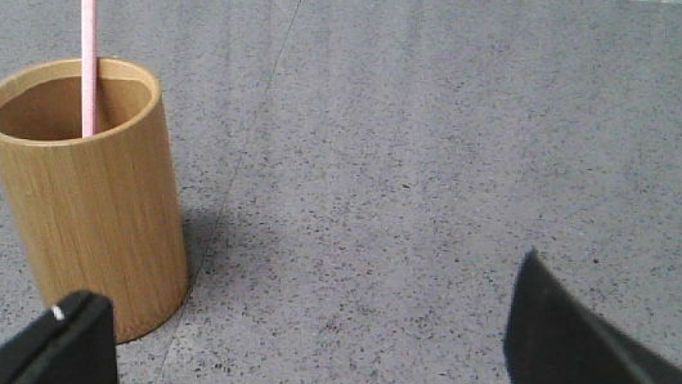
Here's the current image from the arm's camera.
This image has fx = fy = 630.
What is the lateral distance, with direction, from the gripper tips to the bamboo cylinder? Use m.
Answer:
It comes to 0.094 meters to the left.
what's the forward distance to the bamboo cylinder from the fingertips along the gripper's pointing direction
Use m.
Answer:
Roughly 0.161 meters.
